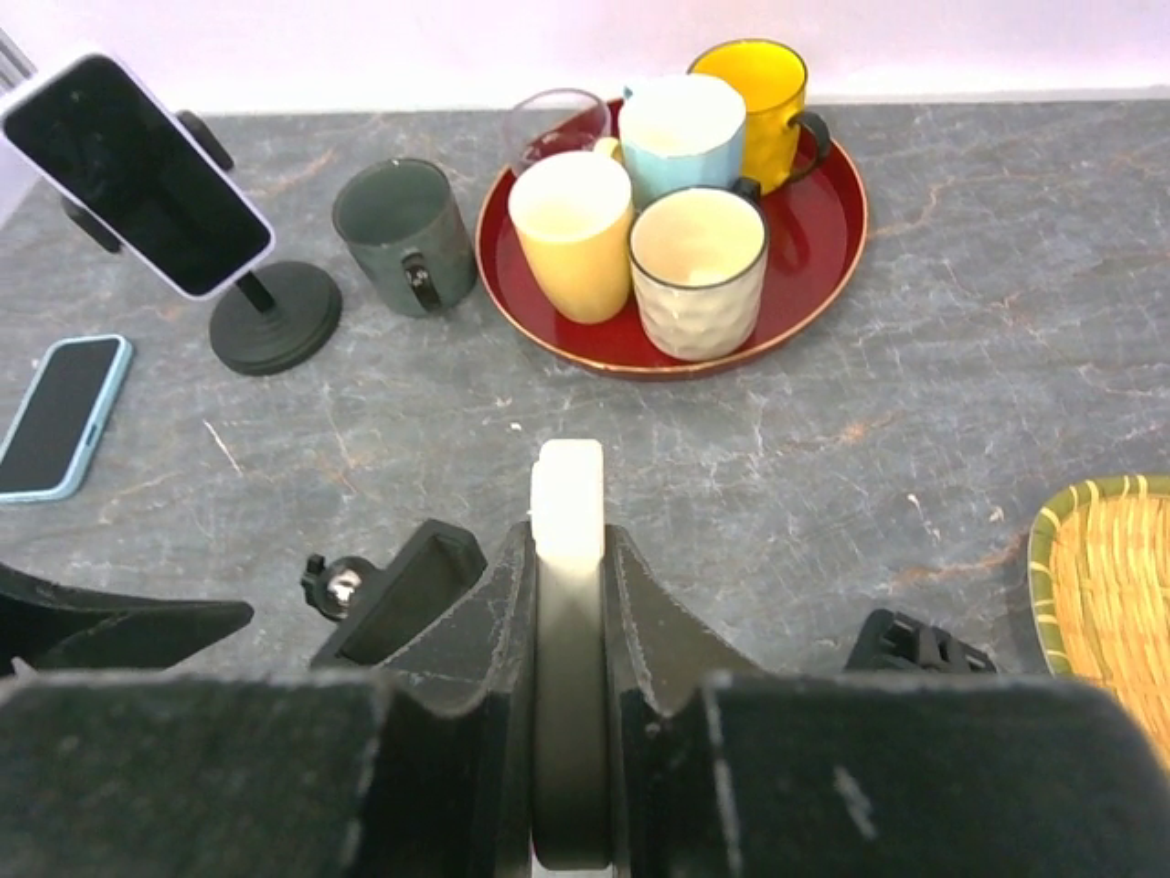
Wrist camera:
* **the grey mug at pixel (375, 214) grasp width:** 3 in
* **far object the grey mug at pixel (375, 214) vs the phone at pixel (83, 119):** The grey mug
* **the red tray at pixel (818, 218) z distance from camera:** 22 in
